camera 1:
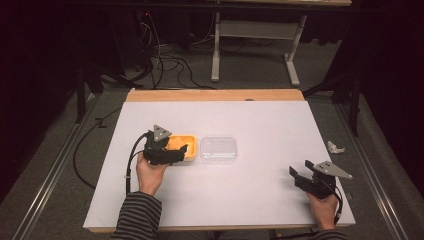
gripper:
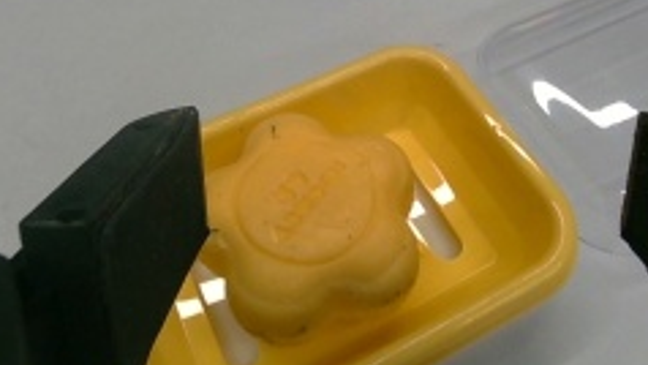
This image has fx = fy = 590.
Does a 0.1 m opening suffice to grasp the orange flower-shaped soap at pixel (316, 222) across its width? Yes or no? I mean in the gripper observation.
yes
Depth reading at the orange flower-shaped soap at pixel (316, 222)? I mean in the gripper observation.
approximately 0.152 m
